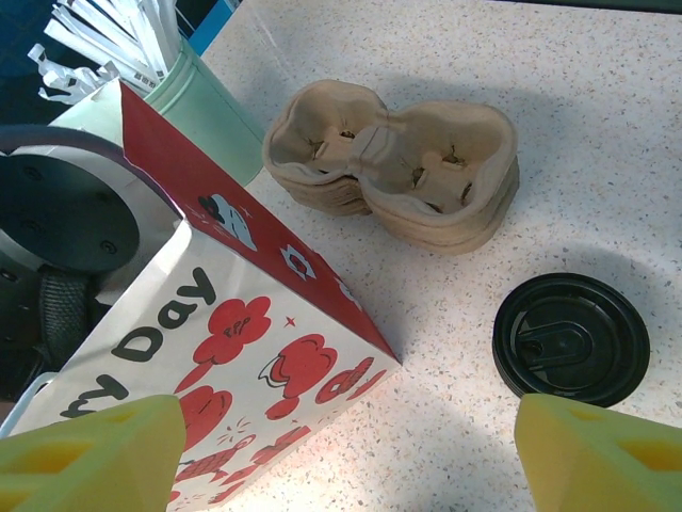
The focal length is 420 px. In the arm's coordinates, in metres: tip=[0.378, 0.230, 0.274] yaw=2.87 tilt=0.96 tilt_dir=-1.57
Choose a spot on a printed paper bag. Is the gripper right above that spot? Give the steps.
Printed paper bag: at (238, 322)
Spot straight below the gripper: (472, 446)
Offset right in the picture ≈ -0.071 m
Offset up in the picture ≈ 0.045 m
Picture right, in the arm's axes = (cos(yaw), sin(yaw)) = (cos(2.87), sin(2.87)) = (-0.963, 0.268)
Picture up, in the arm's axes = (-sin(yaw), cos(yaw)) = (-0.268, -0.963)
Move = offset right · picture right + offset up · picture up = -0.071 · (-0.963, 0.268) + 0.045 · (-0.268, -0.963) = (0.056, -0.062) m
New position = tip + move = (0.378, 0.230) + (0.056, -0.062) = (0.434, 0.168) m
Distance to move = √(0.056² + (-0.062)²) = 0.084 m
Lined up (within 0.02 m)? 0.084 ≥ 0.02, so no
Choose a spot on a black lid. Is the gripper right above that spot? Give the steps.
Black lid: at (569, 338)
Spot straight below the gripper: (472, 446)
Offset right in the picture ≈ 0.076 m
Offset up in the picture ≈ 0.065 m
Picture right, in the arm's axes = (cos(yaw), sin(yaw)) = (cos(2.87), sin(2.87)) = (-0.963, 0.268)
Picture up, in the arm's axes = (-sin(yaw), cos(yaw)) = (-0.268, -0.963)
Move = offset right · picture right + offset up · picture up = 0.076 · (-0.963, 0.268) + 0.065 · (-0.268, -0.963) = (-0.091, -0.042) m
New position = tip + move = (0.378, 0.230) + (-0.091, -0.042) = (0.287, 0.188) m
Distance to move = √((-0.091)² + (-0.042)²) = 0.100 m
Lined up (within 0.02 m)? 0.100 ≥ 0.02, so no
